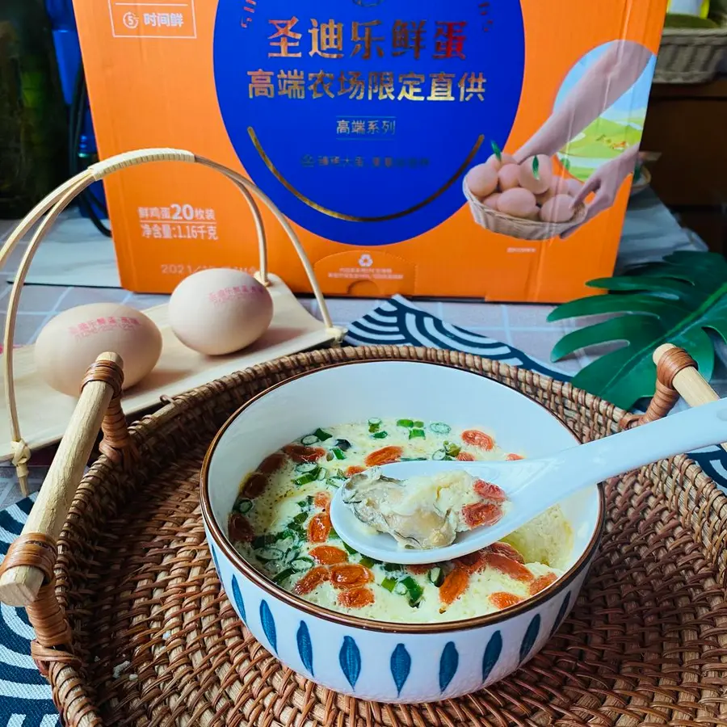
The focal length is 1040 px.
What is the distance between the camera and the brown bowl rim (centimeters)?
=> 32.1 cm
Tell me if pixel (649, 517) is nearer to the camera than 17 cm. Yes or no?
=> no
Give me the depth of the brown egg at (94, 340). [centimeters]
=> 50.3 cm
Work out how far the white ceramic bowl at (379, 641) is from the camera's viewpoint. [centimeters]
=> 32.2 cm
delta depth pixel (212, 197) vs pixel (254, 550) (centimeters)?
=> 22.6 cm
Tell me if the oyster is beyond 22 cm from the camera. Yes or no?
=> yes
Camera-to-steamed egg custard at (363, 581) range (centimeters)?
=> 37.3 cm
